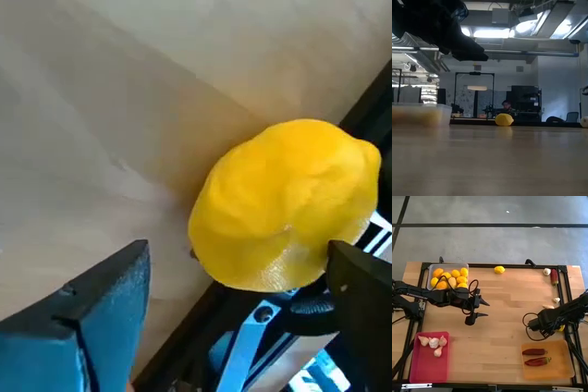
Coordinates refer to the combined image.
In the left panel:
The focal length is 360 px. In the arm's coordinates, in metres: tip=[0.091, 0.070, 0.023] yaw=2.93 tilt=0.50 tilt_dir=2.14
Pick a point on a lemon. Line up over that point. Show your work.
Lemon: pixel (289, 204)
Spot straight below the gripper: (246, 255)
Error right in the picture ≈ 0.012 m
Error up in the picture ≈ 0.018 m
Picture right, in the arm's axes = (cos(yaw), sin(yaw)) = (cos(2.93), sin(2.93)) = (-0.978, 0.210)
Picture up, in the arm's axes = (-sin(yaw), cos(yaw)) = (-0.210, -0.978)
Move = error right · picture right + error up · picture up = 0.012 · (-0.978, 0.210) + 0.018 · (-0.210, -0.978) = (-0.016, -0.015) m
Goal = tip + move = (0.091, 0.070) + (-0.016, -0.015) = (0.075, 0.055) m
Distance to move = √((-0.016)² + (-0.015)²) = 0.022 m
Lined up to begin with (within 0.02 m)? 0.022 ≥ 0.02, so no
